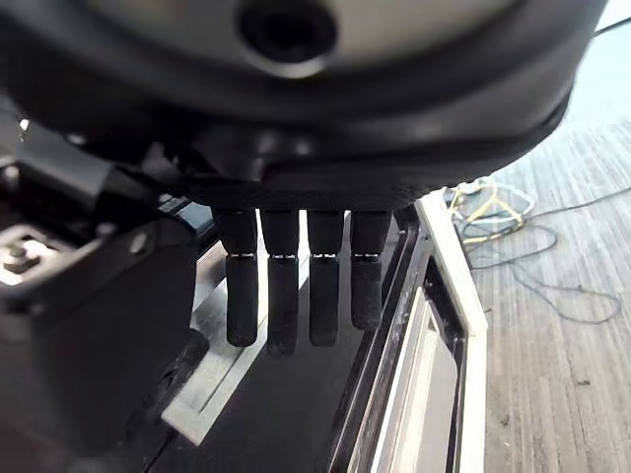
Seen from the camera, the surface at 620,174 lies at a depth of 893 millimetres.
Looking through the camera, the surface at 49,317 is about 55 millimetres away.
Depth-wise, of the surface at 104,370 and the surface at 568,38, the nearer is the surface at 568,38.
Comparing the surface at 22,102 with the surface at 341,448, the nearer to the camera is the surface at 22,102.
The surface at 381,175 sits 62 millimetres from the camera.
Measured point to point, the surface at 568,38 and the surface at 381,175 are 34 millimetres apart.
